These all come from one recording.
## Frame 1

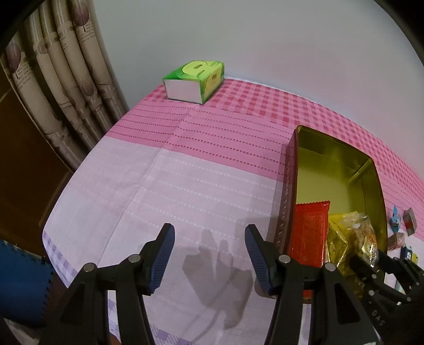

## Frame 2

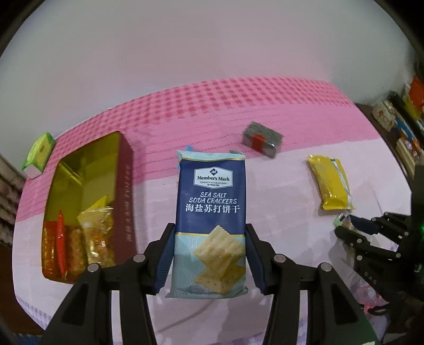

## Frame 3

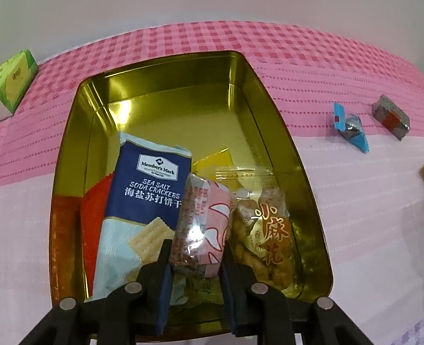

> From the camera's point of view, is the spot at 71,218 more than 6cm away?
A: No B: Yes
B
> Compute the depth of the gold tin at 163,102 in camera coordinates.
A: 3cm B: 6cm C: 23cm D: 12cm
C
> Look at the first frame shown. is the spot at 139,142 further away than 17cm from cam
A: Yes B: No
A
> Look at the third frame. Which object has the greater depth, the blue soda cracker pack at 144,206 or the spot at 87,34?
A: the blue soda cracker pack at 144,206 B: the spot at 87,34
B
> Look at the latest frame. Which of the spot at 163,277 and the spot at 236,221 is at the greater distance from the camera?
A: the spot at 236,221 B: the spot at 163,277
A
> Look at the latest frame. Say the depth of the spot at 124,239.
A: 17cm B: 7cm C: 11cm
C
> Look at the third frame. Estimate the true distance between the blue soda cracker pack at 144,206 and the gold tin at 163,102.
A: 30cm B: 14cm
B
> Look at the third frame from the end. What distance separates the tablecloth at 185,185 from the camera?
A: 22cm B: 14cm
A
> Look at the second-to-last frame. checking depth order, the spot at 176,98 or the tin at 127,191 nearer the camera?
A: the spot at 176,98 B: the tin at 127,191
B
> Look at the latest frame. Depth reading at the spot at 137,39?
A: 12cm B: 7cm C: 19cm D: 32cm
D
